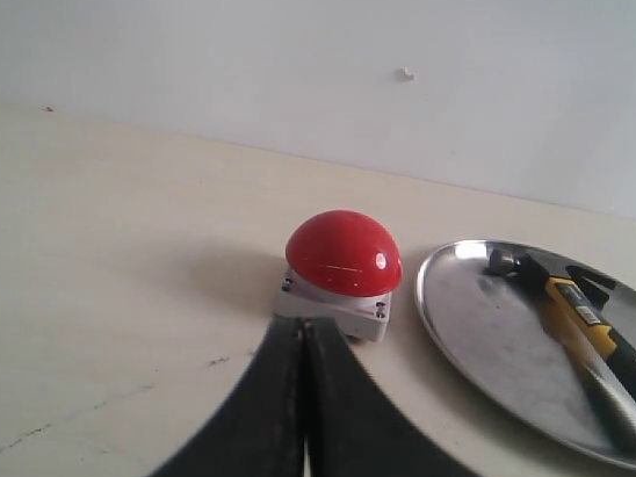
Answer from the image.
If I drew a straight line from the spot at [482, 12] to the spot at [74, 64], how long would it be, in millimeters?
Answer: Roughly 433 millimeters in a straight line.
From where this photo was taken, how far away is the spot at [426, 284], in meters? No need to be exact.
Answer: I'd say 0.48 meters.
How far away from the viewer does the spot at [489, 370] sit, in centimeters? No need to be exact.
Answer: Roughly 42 centimeters.
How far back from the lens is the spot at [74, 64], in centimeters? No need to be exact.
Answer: Looks like 60 centimeters.
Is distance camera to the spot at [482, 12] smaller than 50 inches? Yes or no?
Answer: Yes
